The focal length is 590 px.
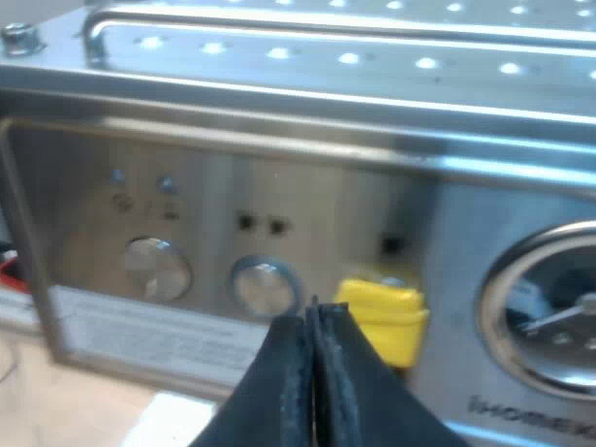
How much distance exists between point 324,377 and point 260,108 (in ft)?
0.20

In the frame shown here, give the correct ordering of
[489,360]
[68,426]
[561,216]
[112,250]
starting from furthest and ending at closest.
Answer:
[68,426] > [112,250] > [489,360] > [561,216]

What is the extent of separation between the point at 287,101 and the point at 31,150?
0.232 ft

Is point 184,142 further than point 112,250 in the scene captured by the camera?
No

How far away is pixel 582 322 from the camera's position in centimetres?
13.2

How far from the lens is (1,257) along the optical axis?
0.62 meters

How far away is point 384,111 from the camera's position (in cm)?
12.1

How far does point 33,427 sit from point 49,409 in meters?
0.02

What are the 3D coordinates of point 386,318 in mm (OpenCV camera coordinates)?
(21, 22, 139)

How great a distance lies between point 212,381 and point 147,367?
2.2 cm

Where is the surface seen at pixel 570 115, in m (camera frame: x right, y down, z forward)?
(0.051, -0.020, 0.113)

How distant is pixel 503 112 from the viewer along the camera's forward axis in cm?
11.5

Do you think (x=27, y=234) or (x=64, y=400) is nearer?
(x=27, y=234)

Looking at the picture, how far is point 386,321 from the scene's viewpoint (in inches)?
5.47

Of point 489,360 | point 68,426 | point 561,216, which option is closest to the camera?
point 561,216

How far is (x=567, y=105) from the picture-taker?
0.382 feet

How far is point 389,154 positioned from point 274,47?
49mm

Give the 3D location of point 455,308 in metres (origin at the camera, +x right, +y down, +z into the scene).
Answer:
(0.037, 0.020, 0.137)

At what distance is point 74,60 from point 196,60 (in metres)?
0.03

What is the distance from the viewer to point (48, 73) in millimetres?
141

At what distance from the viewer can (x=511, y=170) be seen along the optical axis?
4.63 inches

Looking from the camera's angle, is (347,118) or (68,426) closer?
(347,118)

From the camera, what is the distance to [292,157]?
13.0 cm
